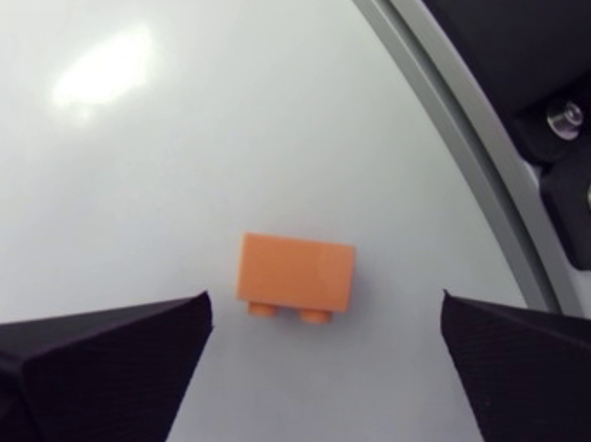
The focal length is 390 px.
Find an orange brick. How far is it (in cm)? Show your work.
Location: (297, 273)
Edges: (239, 272), (351, 286)
Apparent size = sqrt((351 - 239)^2 + (286 - 272)^2) = 113 px
Actual size: about 3.1 cm
Distance = focal length * actual size / apparent size = 390 * 3.1 / 113 = 10.7 cm
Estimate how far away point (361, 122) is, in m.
0.148
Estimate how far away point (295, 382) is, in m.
0.134
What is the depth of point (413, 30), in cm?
12.7
